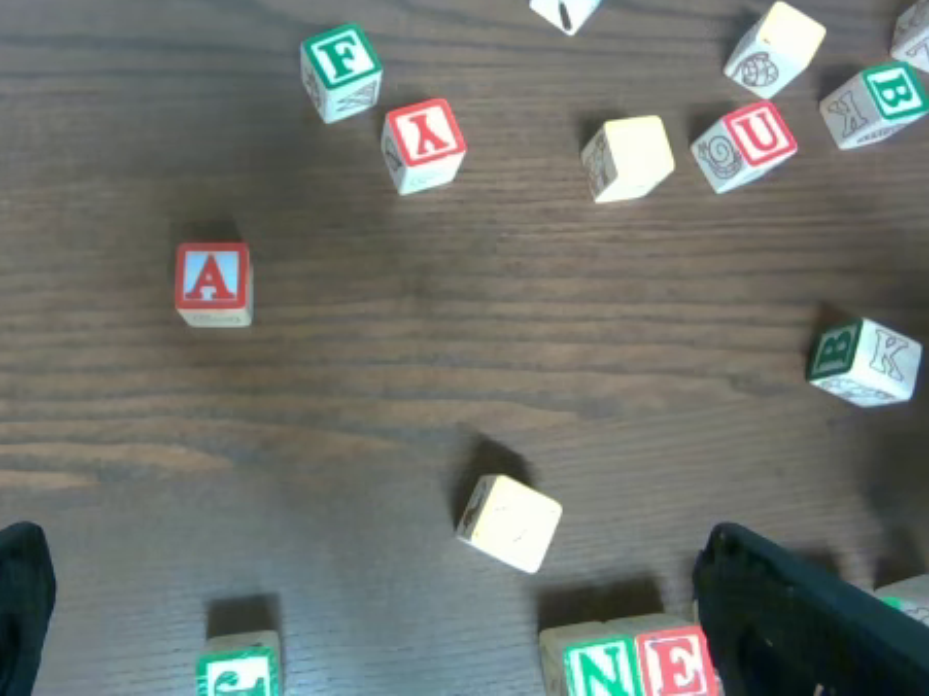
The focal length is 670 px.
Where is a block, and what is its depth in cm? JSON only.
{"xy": [779, 46], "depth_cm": 34.1}
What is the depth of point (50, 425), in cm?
29.5
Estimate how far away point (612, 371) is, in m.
0.32
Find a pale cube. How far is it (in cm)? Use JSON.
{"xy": [627, 159], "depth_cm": 31.6}
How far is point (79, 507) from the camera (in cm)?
28.8
